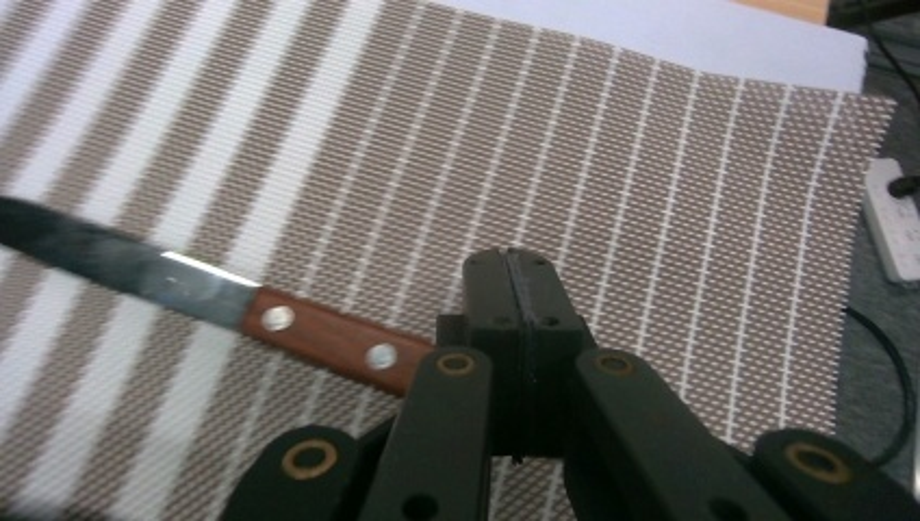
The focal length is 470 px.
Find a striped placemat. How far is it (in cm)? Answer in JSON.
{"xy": [330, 144], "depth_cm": 14.0}
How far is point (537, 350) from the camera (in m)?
0.078
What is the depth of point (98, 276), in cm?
12.6
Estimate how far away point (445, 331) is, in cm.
9.5
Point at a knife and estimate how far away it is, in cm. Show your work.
Position in the image: (365, 352)
Edge pixels: (200, 317), (217, 270)
Size in the image = √((217 - 200)² + (317 - 270)²) = 50 px
Real size ≈ 1.3 cm
Depth = focal length · real size / size in the image = 470 · 1.3 / 50 = 12.2 cm
